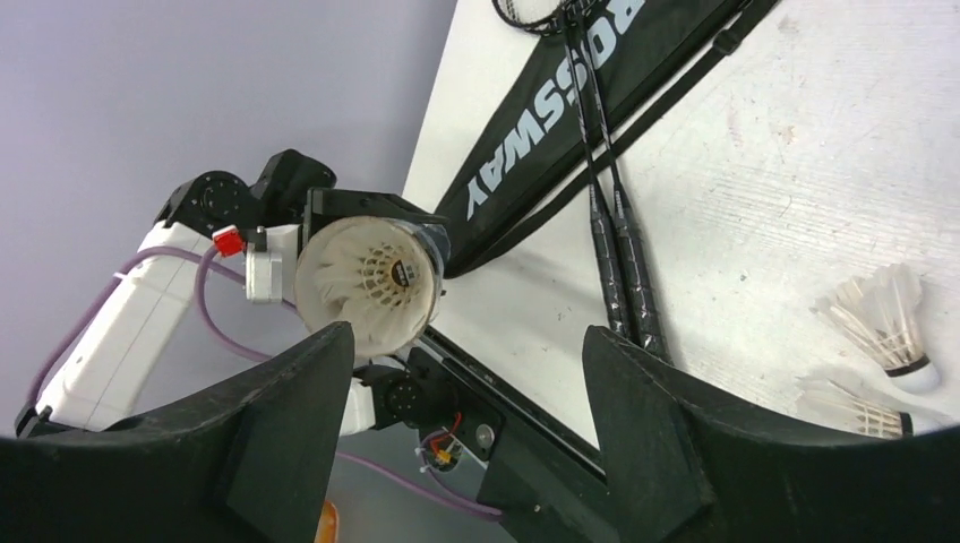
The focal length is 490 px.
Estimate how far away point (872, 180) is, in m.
0.372
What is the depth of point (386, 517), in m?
0.763
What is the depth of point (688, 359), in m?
0.458
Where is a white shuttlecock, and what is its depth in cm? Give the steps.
Location: (871, 304)
Opposite edges: (867, 354), (921, 294)
Size in the image = √((921 - 867)² + (354 - 294)²) = 81 px
Physical size ≈ 5.5 cm
Distance = focal length · physical size / size in the image = 490 · 5.5 / 81 = 33.3 cm
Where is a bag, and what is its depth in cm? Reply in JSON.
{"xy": [648, 34], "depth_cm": 50.4}
